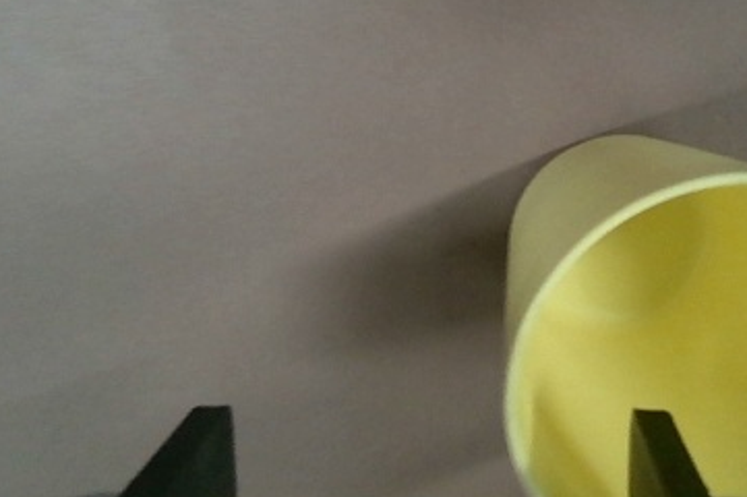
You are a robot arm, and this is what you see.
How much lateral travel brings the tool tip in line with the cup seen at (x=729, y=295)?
Measured left/right from the fingertips, the cup seen at (x=729, y=295) sits 75 millimetres to the right.
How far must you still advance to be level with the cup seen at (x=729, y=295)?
The remaining forward travel before the fingers are even with the cup seen at (x=729, y=295) is 45 millimetres.
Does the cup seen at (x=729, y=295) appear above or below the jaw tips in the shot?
In the shot, the cup seen at (x=729, y=295) is above the jaw tips.
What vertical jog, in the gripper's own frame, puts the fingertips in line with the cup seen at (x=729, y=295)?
The up/down offset of the cup seen at (x=729, y=295) from the tool axis, in the gripper's own frame, is 25 millimetres up.
